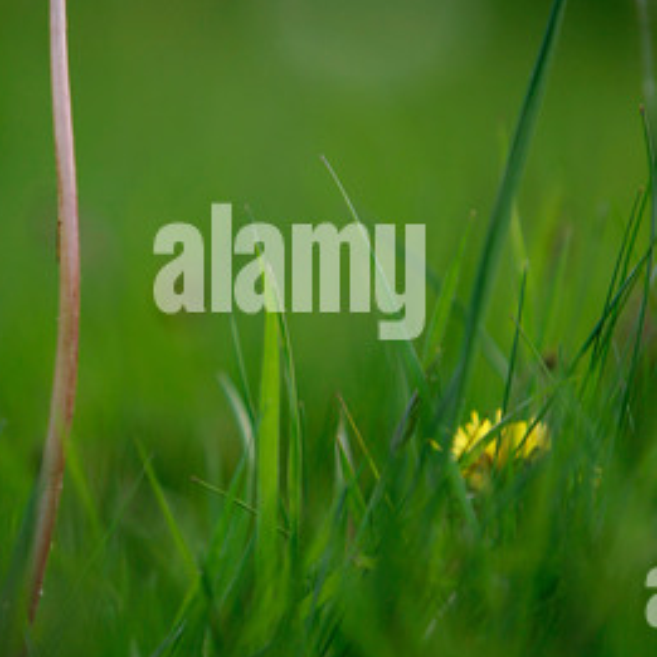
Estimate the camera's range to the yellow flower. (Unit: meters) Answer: 0.457
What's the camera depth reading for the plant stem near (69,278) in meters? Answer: 0.426
